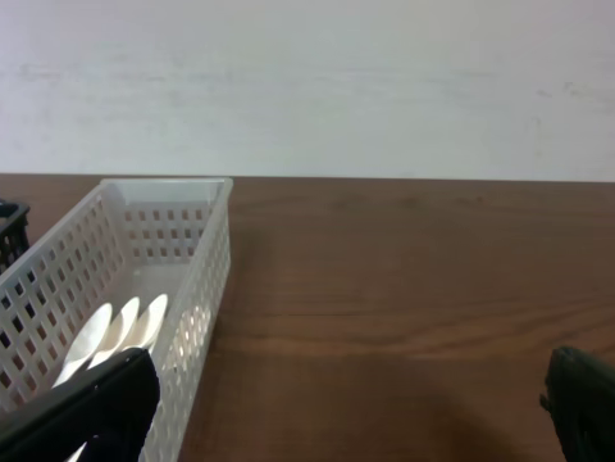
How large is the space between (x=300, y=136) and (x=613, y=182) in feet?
1.58

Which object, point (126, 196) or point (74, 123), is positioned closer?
point (126, 196)

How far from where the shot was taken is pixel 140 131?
1.990ft

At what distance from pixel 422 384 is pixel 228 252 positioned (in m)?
0.22

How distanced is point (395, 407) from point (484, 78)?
449 mm

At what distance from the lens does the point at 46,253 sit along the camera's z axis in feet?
1.03

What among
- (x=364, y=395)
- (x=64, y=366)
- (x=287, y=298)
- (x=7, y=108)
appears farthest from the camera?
(x=7, y=108)

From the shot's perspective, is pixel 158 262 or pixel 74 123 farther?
pixel 74 123

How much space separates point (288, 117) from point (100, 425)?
21.17 inches

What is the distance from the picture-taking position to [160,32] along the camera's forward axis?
0.54 m

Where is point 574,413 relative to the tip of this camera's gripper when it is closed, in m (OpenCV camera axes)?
(0.047, 0.003, -0.014)

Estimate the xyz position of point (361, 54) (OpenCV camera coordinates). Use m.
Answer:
(0.071, -0.228, 0.532)

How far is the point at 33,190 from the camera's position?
603 millimetres

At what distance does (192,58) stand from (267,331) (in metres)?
0.38

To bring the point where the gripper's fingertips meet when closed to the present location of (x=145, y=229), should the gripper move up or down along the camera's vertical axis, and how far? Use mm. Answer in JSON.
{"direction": "up", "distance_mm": 36}

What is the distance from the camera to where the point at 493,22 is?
50.1 cm

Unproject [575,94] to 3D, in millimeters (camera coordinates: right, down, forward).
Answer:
(368, -187, 536)

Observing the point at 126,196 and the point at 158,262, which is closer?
the point at 126,196

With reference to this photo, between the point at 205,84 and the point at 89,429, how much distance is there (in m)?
0.55

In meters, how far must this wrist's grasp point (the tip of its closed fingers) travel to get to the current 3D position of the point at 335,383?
0.22

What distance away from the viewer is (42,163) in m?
0.64

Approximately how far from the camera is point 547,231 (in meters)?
0.48

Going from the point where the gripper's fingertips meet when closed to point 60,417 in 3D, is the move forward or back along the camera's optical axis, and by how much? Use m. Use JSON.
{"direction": "back", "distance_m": 0.025}

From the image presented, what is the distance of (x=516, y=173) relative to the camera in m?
0.60

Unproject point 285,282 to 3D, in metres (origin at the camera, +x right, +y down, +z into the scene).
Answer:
(-0.020, 0.050, 0.405)

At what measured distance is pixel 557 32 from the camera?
0.50m

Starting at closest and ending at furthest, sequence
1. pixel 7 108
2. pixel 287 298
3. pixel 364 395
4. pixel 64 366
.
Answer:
1. pixel 364 395
2. pixel 64 366
3. pixel 287 298
4. pixel 7 108
